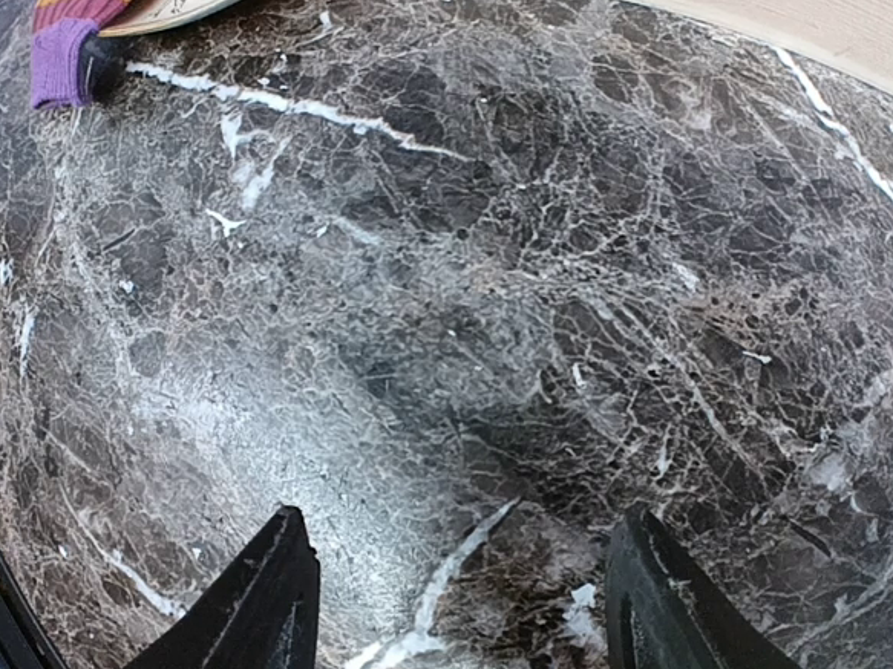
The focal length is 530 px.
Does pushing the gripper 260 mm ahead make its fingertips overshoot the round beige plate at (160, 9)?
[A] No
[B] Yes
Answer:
B
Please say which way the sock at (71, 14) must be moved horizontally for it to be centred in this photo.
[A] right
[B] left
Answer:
A
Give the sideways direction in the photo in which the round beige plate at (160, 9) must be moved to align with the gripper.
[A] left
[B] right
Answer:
B
